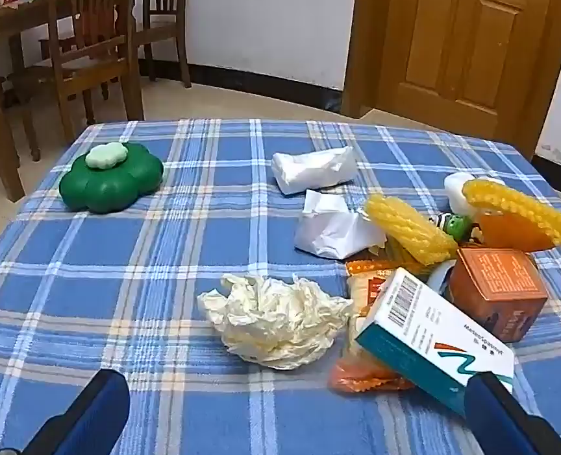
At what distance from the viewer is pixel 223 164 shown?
386mm

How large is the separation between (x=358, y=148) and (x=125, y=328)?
308 mm

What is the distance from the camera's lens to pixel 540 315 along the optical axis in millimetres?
237

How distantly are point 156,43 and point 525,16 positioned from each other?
2.110 meters

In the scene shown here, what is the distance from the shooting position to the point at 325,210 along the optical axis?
27.8 centimetres

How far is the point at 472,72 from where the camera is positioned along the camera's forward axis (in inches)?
68.02

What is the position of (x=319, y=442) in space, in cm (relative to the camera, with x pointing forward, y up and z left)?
(17.3, -10.4, -1.8)

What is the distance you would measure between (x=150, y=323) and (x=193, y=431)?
7.7cm

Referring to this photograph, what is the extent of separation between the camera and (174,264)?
0.889 feet

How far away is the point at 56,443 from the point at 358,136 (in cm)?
43.5

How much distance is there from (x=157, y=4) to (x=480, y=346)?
2.519 meters

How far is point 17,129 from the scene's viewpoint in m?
1.851

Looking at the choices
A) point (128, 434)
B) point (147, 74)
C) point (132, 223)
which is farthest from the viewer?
point (147, 74)

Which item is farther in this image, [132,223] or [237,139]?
[237,139]

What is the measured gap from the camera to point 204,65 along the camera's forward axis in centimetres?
224.9

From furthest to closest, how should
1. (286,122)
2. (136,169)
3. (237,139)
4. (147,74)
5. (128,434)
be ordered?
(147,74)
(286,122)
(237,139)
(136,169)
(128,434)

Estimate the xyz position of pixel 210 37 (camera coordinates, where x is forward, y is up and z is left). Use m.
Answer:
(2.127, 1.116, 0.413)

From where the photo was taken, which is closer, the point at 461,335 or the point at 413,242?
the point at 461,335

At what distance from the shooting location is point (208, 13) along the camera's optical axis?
204.3 centimetres

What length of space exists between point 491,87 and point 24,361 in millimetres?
2087

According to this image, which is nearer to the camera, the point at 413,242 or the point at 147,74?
the point at 413,242

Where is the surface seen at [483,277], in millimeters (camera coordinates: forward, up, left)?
(206, -27, -116)

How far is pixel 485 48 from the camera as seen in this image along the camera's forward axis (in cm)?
162.6
